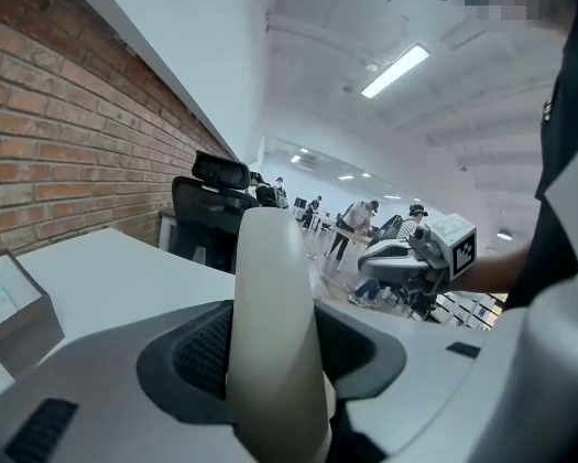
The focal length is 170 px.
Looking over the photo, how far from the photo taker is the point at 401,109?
248.5cm

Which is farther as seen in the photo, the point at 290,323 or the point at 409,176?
the point at 409,176

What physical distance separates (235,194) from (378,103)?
3.57 m

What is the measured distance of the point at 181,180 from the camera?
783 mm

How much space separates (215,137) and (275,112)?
2.00 metres

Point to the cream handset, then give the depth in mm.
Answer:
(272, 353), 76 mm

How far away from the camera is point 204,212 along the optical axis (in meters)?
0.85

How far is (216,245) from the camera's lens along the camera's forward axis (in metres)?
0.97

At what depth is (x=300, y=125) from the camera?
111.99 inches

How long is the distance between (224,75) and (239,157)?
150.7 cm

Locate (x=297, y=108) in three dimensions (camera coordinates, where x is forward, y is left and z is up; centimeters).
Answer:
(275.2, -21.9, 237.3)

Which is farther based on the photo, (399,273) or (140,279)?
(140,279)

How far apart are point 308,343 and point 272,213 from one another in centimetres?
9.0

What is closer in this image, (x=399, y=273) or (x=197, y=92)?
(x=399, y=273)

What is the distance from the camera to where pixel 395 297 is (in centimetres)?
276.6

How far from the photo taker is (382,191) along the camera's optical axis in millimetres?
5228

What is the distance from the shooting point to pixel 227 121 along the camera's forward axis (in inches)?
49.79

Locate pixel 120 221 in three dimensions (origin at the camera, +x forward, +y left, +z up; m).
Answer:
(0.565, 0.797, 0.034)
